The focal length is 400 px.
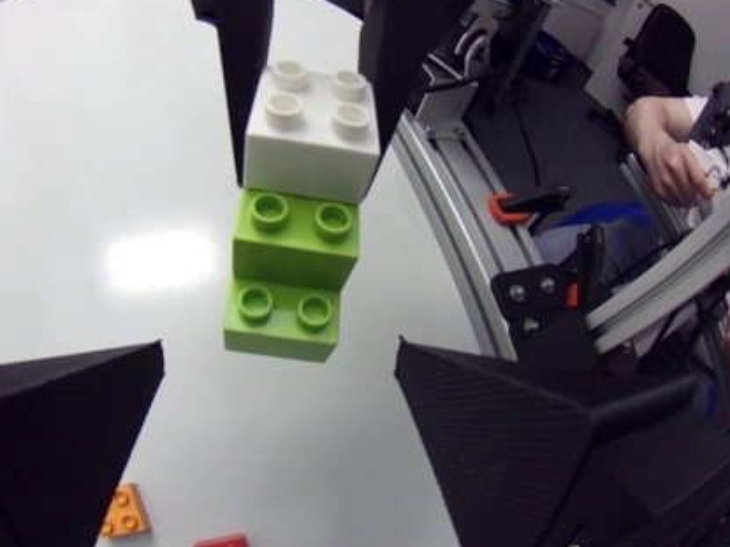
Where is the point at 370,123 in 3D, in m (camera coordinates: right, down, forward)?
(0.002, -0.036, 0.092)

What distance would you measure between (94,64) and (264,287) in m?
0.471

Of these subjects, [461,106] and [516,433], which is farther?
[461,106]

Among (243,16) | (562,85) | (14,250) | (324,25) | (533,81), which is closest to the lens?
(243,16)

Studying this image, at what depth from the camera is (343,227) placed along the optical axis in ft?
0.313

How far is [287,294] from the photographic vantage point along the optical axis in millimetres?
111

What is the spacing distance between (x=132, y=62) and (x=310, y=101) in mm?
444

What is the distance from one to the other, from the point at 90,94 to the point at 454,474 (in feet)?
1.564

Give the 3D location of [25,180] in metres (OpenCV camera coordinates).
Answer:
(-0.308, -0.084, 0.262)

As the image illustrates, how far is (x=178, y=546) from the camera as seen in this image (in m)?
0.187

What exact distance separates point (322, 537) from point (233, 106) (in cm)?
25.0

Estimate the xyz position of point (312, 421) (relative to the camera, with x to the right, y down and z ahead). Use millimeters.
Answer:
(-32, 100, 256)

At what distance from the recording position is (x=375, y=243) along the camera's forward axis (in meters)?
0.344

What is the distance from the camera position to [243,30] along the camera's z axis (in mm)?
90

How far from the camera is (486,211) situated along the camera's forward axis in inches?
13.67

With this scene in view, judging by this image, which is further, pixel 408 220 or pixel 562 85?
pixel 562 85

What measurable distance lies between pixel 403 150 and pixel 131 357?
0.358 m

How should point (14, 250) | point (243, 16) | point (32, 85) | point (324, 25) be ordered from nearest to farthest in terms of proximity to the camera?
1. point (243, 16)
2. point (14, 250)
3. point (32, 85)
4. point (324, 25)

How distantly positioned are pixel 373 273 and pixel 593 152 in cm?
243.9

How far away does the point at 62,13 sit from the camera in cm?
40.5

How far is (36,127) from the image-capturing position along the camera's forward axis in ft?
0.956

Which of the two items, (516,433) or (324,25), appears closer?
(516,433)

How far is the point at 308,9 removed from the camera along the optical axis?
1.808 ft
